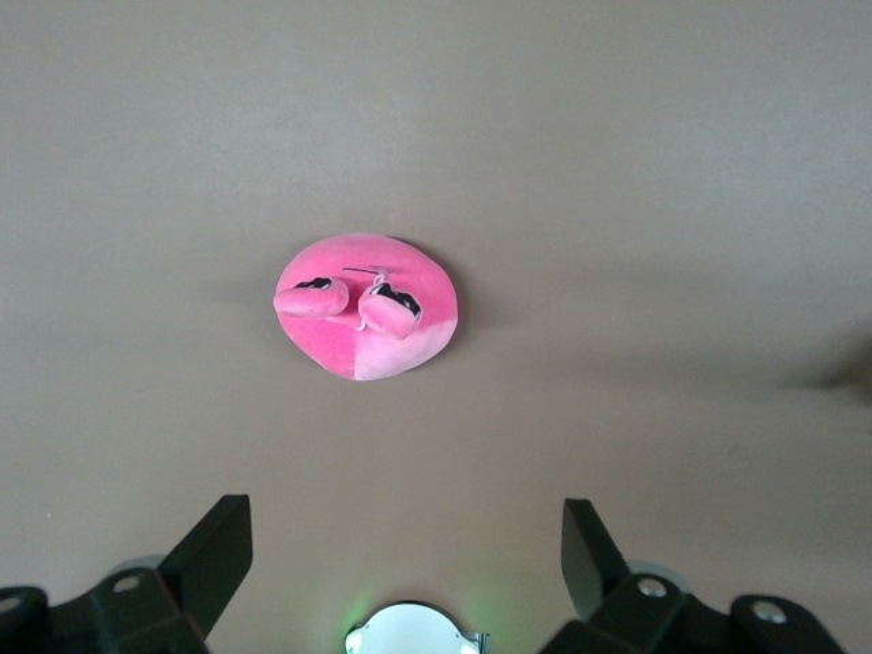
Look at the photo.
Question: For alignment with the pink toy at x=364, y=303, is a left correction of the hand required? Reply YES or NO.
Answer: YES.

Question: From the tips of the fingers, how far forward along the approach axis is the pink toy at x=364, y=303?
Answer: About 0.274 m.

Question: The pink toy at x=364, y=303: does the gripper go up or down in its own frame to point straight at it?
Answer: Up.

